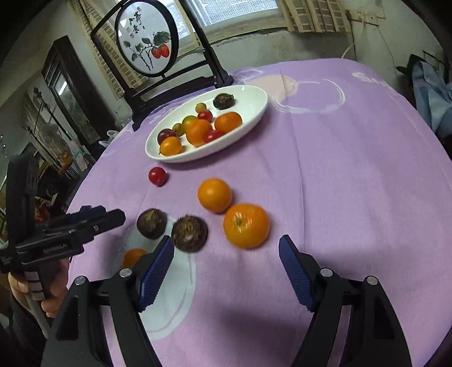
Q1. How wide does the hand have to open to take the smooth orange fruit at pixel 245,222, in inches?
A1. The smooth orange fruit at pixel 245,222: about 1.7 inches.

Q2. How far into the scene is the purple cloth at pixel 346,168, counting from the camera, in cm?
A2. Around 16.2 centimeters.

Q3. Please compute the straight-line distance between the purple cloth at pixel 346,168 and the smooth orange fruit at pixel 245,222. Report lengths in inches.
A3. Straight line: 5.2 inches.

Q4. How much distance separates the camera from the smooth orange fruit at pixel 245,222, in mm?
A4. It's roughly 145 millimeters from the lens.

